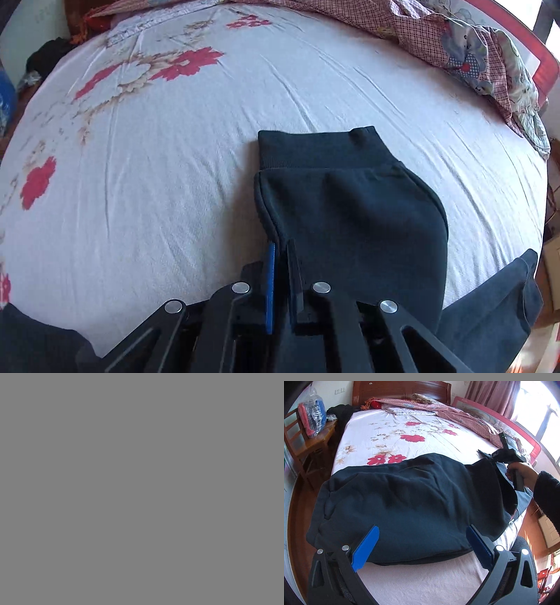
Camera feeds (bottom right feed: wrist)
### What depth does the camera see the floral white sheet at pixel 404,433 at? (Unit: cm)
roughly 40.8 cm

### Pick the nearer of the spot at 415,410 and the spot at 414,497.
the spot at 414,497

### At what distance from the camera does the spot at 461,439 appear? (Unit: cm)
roughly 51.3 cm

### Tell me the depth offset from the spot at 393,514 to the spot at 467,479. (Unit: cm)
roughly 10.3 cm

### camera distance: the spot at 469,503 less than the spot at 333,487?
no

